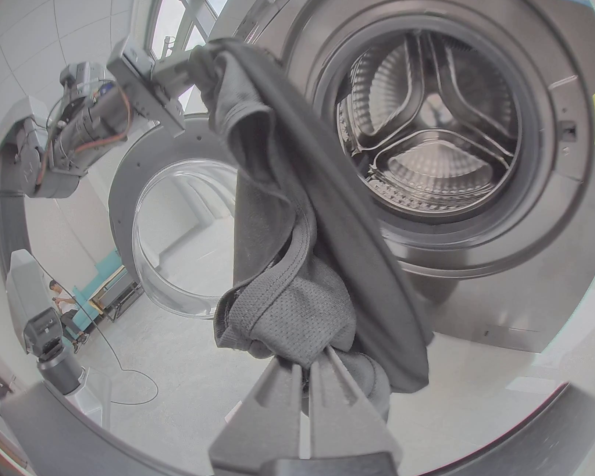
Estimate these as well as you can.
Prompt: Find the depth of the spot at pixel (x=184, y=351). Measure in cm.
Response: About 79.1 cm.

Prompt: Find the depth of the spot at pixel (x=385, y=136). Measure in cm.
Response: About 46.9 cm.

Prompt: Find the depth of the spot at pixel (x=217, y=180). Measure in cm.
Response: About 31.3 cm.

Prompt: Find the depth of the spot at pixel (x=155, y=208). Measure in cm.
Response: About 31.3 cm.

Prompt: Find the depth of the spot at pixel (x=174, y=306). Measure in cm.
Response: About 33.7 cm.

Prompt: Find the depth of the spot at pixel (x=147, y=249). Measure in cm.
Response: About 34.1 cm.

